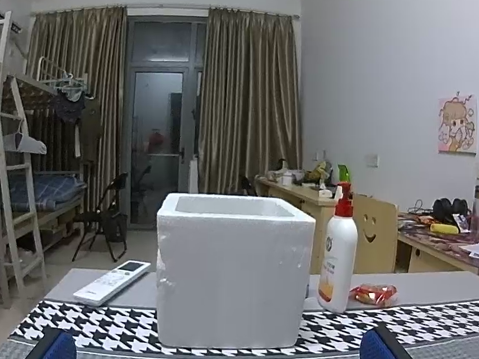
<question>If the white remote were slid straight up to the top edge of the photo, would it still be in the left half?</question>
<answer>Yes</answer>
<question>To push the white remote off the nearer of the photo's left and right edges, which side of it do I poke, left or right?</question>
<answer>Right</answer>
